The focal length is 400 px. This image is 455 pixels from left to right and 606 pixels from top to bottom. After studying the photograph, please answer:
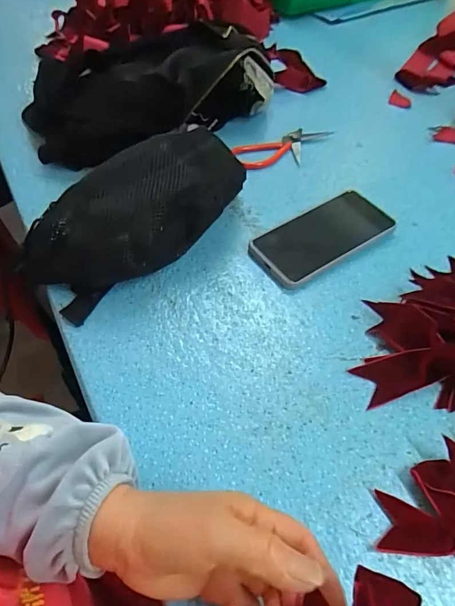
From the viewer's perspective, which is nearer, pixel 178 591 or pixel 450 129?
pixel 178 591

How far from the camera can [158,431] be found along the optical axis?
32.7 cm

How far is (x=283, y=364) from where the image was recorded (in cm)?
37.5

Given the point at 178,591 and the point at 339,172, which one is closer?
the point at 178,591

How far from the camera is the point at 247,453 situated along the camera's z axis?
12.75 inches

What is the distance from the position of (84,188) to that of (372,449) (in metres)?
0.356

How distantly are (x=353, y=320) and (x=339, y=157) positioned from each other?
0.867 ft

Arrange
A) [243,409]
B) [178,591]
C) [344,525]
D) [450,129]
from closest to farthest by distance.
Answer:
[178,591], [344,525], [243,409], [450,129]

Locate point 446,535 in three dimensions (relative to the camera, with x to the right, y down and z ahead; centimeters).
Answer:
(15.4, 16.6, 29.2)

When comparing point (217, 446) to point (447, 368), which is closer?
point (217, 446)

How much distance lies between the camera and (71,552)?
0.735 ft

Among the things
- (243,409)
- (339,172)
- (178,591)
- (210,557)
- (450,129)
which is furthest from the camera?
(450,129)

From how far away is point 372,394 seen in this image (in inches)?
14.26

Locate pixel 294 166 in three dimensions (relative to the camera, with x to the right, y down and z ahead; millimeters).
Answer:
(86, -182, 552)

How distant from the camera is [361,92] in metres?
0.683

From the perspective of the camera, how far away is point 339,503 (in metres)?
0.307

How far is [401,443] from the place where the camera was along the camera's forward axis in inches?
13.38

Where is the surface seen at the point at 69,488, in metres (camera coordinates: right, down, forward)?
(-0.095, 0.110, 0.224)

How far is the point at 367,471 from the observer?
32.3 centimetres

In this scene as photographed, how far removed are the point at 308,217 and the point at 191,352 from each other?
216 millimetres

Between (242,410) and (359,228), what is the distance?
0.250 meters

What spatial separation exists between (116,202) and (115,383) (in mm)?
174

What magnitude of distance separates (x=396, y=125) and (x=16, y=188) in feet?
1.783
